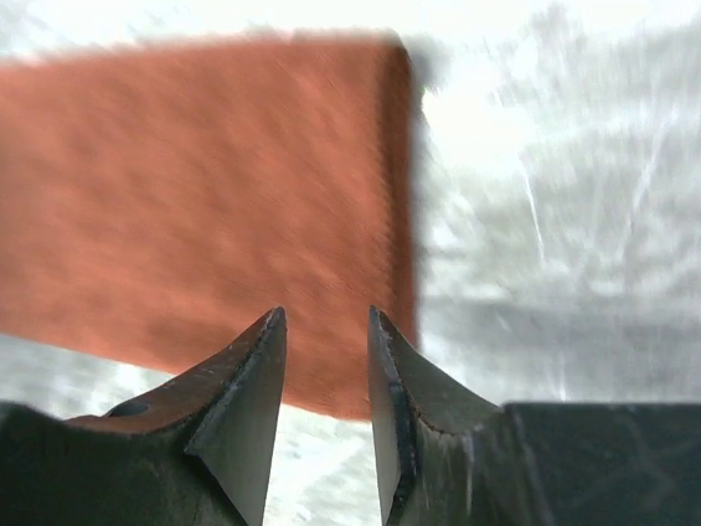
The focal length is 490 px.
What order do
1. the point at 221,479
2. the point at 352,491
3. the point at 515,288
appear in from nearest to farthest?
the point at 221,479, the point at 515,288, the point at 352,491

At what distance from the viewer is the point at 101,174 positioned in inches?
8.74

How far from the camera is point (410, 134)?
0.584ft

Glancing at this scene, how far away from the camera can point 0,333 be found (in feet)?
0.979

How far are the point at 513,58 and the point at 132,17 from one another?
0.549 ft

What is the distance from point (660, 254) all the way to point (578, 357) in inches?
1.70

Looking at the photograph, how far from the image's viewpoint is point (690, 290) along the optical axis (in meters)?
0.154

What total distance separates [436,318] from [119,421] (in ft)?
0.453

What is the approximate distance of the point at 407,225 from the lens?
0.182 meters

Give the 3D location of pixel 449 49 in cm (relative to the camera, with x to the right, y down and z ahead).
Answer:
(3.4, -7.4, 16.8)

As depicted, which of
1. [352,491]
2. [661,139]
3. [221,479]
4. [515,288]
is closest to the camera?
[221,479]

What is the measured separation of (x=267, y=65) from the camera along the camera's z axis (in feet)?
0.571

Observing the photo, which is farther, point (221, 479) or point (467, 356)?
point (467, 356)

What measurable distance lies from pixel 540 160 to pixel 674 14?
0.177 feet

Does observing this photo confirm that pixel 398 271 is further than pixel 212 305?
No

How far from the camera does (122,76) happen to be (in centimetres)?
20.5

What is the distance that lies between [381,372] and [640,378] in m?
0.107

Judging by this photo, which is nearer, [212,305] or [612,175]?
[612,175]

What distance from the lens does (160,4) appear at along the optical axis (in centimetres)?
20.9

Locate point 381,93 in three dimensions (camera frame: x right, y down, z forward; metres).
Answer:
(0.010, -0.055, 0.158)

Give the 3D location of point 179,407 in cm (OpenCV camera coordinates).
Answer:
(-2.7, 2.3, 7.6)

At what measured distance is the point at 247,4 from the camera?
193 mm
